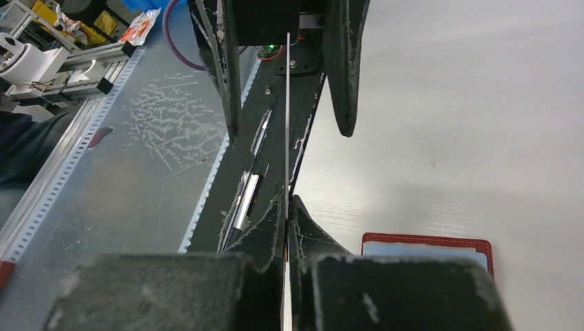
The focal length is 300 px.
Is the surface at (203,38) at less than 10 cm from the camera?
a: Yes
b: No
=> b: No
I'm trying to figure out if the surface at (236,77) or the surface at (129,86) is closer to the camera. Which?
a: the surface at (129,86)
b: the surface at (236,77)
=> b: the surface at (236,77)
Which lies at the greater depth: the surface at (382,28) or the surface at (422,195)?
a: the surface at (422,195)
b: the surface at (382,28)
=> b: the surface at (382,28)
